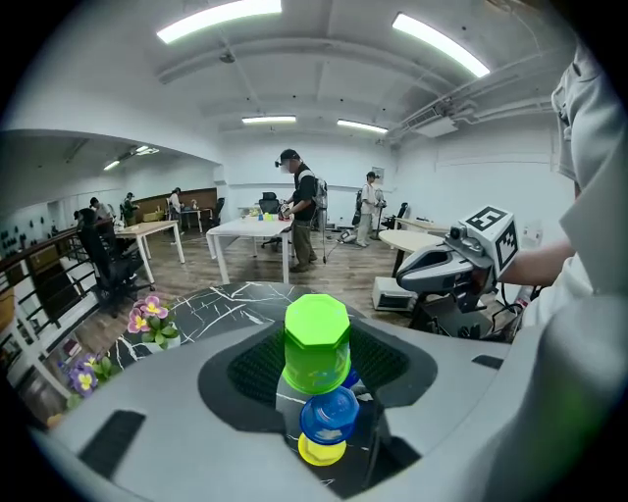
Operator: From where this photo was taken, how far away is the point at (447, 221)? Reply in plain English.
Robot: The distance between the lens and the point at (447, 221) is 2.54 metres.
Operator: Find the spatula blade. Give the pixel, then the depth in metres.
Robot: This photo doesn't show any spatula blade.
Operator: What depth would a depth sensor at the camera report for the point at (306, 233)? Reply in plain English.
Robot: The depth of the point at (306, 233) is 1.91 metres.
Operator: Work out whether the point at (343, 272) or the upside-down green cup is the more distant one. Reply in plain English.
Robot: Between the point at (343, 272) and the upside-down green cup, the object deeper in the scene is the point at (343, 272).
